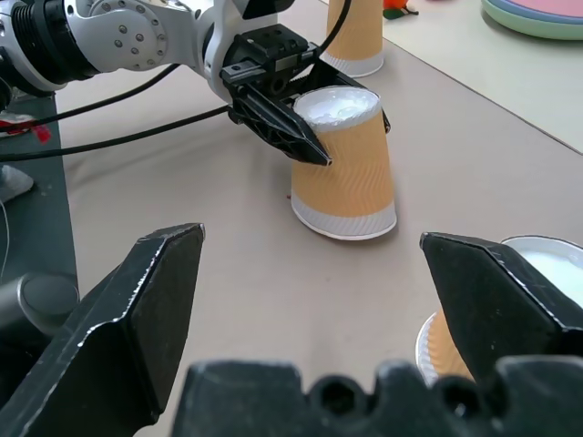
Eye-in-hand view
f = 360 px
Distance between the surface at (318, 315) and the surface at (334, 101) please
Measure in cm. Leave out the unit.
13.3
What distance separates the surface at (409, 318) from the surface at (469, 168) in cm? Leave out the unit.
14.4
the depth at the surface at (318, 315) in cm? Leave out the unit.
22.2
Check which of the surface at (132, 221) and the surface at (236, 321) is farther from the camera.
surface at (132, 221)
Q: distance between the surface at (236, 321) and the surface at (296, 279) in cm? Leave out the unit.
4.8
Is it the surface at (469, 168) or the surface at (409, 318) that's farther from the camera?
surface at (469, 168)
